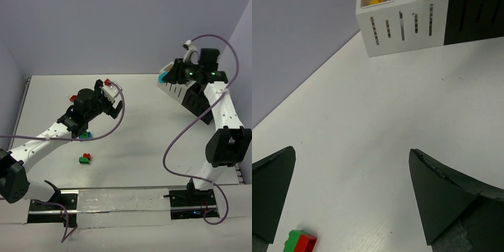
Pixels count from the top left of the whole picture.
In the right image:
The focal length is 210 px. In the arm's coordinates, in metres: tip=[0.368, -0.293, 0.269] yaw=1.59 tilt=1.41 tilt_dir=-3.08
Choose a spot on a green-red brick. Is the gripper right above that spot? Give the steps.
Green-red brick: pixel (301, 243)
Spot straight below the gripper: (394, 207)
Gap right in the picture ≈ -0.156 m
Gap up in the picture ≈ -0.058 m
Picture right, in the arm's axes = (cos(yaw), sin(yaw)) = (cos(1.59), sin(1.59)) = (-0.019, 1.000)
Picture up, in the arm's axes = (-sin(yaw), cos(yaw)) = (-1.000, -0.019)
Move = gap right * picture right + gap up * picture up = -0.156 * (-0.019, 1.000) + (-0.058) * (-1.000, -0.019) = (0.061, -0.155) m
Target = tip + move = (0.368, -0.293) + (0.061, -0.155) = (0.429, -0.448) m
Length of the move = sqrt(0.061^2 + (-0.155)^2) = 0.167 m
Lined up (within 0.02 m)? 0.167 >= 0.02, so no
